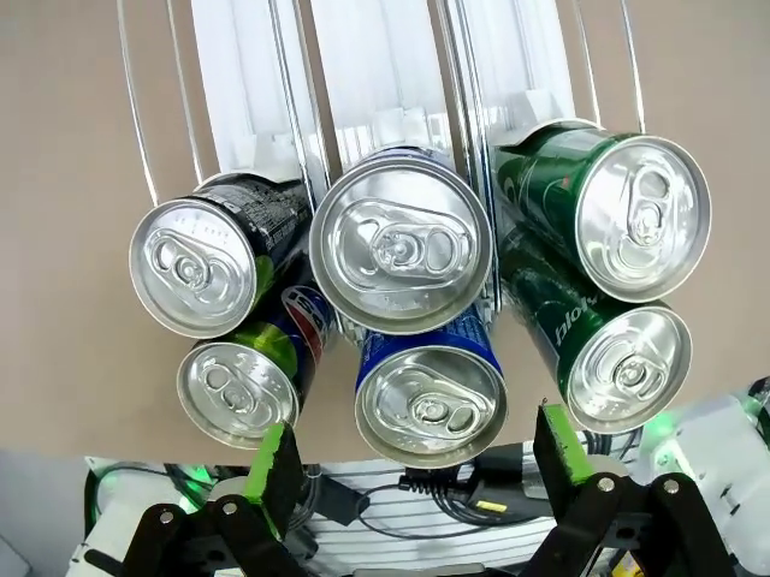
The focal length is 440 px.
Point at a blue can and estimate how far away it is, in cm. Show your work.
Pixel: (431, 399)
Opposite edges: (355, 412), (502, 376)
Span in the image = √((502 - 355)² + (412 - 376)²) = 151 px
Actual span ≈ 4.9 cm
Depth = focal length × actual span / span in the image = 440 × 4.9 / 151 = 14.3 cm
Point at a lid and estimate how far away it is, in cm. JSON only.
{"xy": [234, 391], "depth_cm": 15.9}
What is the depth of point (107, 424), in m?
0.34
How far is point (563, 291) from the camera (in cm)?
15.8
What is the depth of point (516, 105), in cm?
22.2
